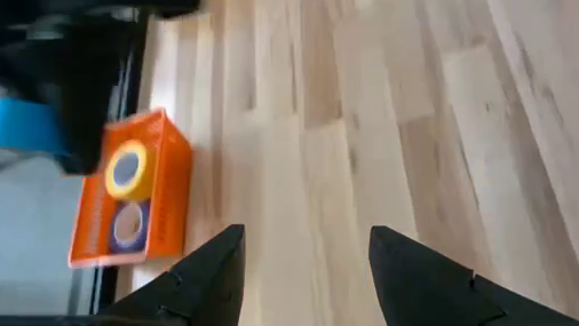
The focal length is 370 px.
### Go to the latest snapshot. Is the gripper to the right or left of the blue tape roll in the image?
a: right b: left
a: right

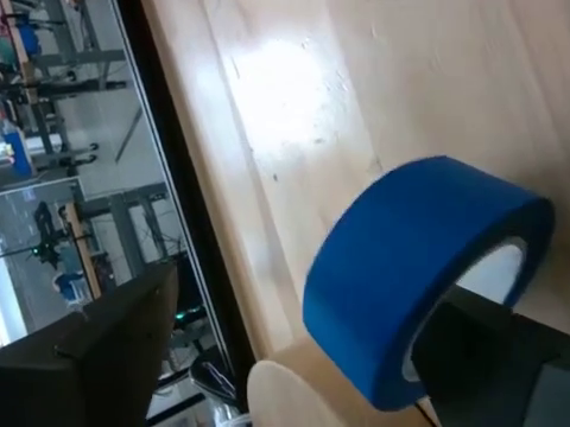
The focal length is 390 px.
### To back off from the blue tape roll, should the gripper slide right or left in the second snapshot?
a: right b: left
b: left

